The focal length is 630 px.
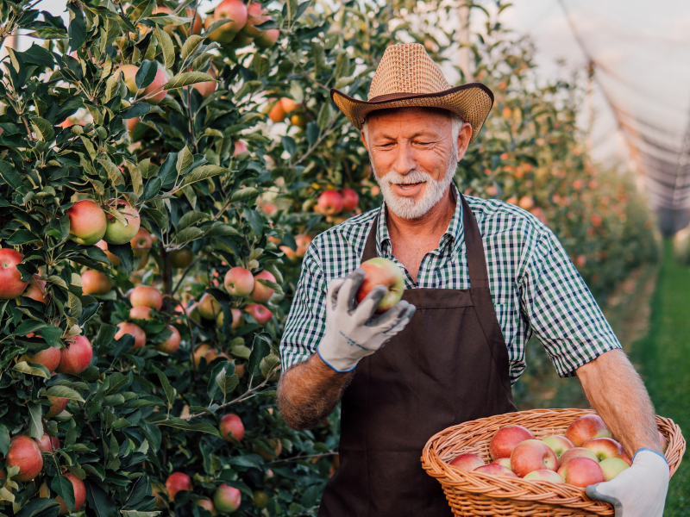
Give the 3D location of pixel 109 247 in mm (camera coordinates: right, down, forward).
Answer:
(-496, -23, 1322)

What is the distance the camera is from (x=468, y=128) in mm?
1808

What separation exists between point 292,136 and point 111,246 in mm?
1199

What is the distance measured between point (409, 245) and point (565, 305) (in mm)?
444

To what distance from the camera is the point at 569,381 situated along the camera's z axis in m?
5.37

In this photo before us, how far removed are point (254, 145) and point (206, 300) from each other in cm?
53

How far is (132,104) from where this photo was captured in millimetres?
1318

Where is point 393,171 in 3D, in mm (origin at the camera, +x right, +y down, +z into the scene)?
(126, -227, 1623)

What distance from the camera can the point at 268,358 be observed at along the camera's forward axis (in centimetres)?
163

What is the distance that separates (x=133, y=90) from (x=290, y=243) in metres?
0.73

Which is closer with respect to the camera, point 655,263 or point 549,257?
point 549,257

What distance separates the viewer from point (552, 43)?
29.9ft

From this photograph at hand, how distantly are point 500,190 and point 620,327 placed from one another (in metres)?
6.53

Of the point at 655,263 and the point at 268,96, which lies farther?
the point at 655,263

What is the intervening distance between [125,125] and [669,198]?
99.2ft

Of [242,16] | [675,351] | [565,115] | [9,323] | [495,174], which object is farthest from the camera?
[675,351]

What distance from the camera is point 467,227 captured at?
164 centimetres

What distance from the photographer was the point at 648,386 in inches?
214

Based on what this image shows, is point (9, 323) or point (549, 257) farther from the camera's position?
point (549, 257)

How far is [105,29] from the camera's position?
4.27 ft

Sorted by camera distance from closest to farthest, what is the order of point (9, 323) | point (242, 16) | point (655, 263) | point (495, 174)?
point (9, 323), point (242, 16), point (495, 174), point (655, 263)

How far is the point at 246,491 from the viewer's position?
1.74m

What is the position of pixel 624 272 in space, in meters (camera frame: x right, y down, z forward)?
(5.78, 0.29, 12.97)
